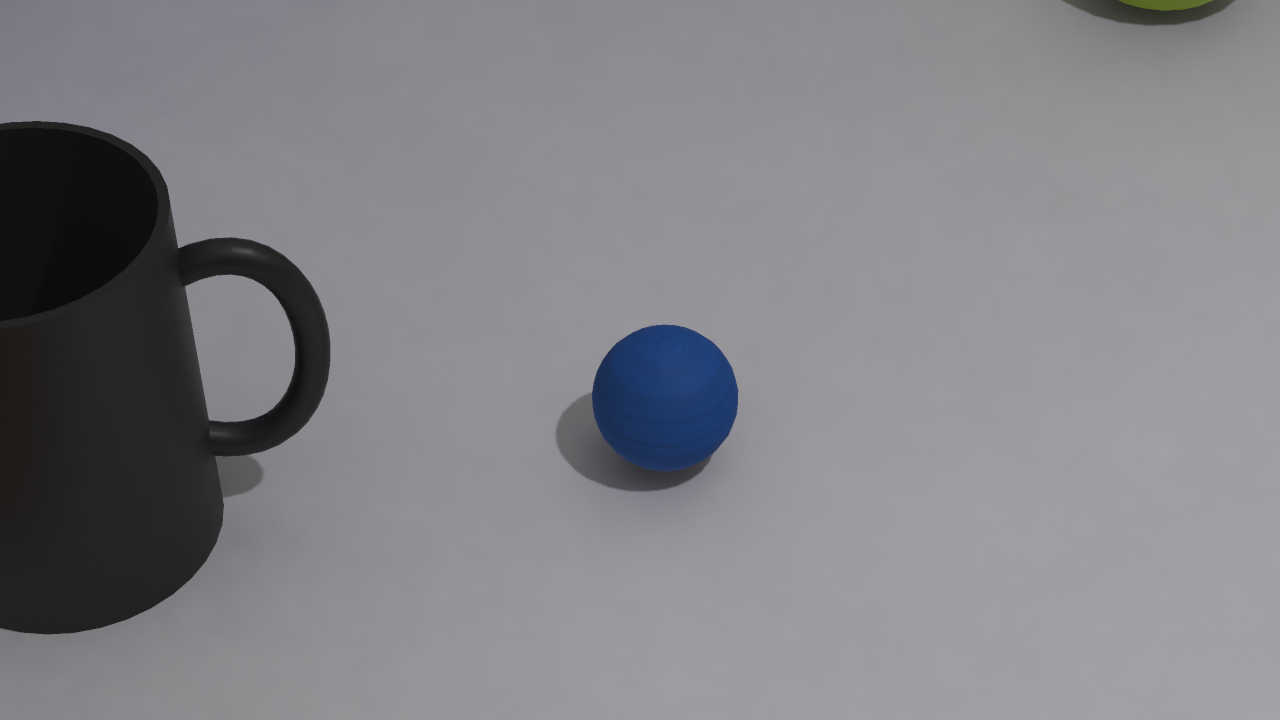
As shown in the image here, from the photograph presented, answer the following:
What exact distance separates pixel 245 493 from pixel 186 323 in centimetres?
7.9

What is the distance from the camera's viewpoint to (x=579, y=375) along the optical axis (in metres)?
0.755

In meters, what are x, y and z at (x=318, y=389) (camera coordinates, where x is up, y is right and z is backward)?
(-0.008, -0.090, -0.685)

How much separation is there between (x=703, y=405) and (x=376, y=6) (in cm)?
27.6

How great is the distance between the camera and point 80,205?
2.233 ft

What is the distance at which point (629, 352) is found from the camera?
0.703 meters

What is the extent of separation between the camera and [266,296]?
78.4 cm

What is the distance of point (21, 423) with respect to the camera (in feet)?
2.051

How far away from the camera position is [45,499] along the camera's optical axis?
0.645 meters

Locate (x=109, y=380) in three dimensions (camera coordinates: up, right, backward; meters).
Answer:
(-0.005, -0.136, -0.629)

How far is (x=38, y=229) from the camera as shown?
688 millimetres

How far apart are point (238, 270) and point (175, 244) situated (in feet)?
0.059

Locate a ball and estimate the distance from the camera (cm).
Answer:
[665,398], 69.5 cm

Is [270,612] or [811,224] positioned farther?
[811,224]

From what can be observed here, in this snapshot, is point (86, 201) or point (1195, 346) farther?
point (1195, 346)

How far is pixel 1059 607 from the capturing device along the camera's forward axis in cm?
68.4

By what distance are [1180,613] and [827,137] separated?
0.235m

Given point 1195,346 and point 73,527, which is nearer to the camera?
point 73,527
